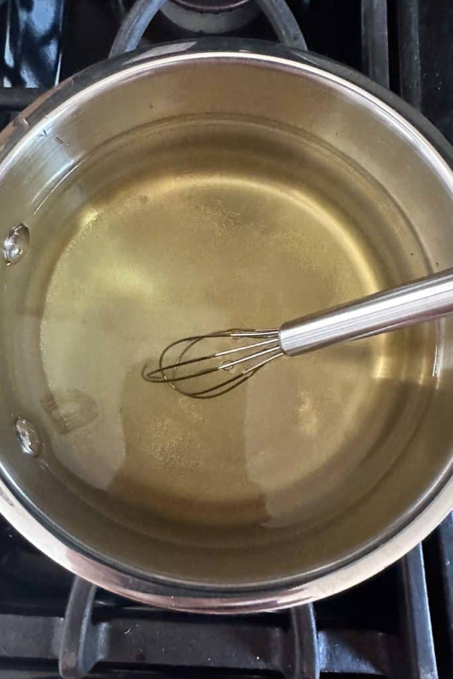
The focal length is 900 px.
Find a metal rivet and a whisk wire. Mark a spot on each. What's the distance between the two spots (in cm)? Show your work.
Metal rivet: at (27, 436), depth ≈ 34.2 cm
Whisk wire: at (217, 356), depth ≈ 35.8 cm
Difference in the image plane ≈ 7.8 cm
Depth difference = 35.8 - 34.2 = 1.6 cm
Total distance = √(difference in the image plane² + depth difference²) = √(7.8² + 1.6²) = 8.0 cm
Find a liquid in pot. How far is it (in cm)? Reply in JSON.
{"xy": [209, 276], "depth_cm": 38.0}
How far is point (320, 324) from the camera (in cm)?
29.7
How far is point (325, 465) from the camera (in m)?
0.363
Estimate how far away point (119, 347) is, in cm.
37.2
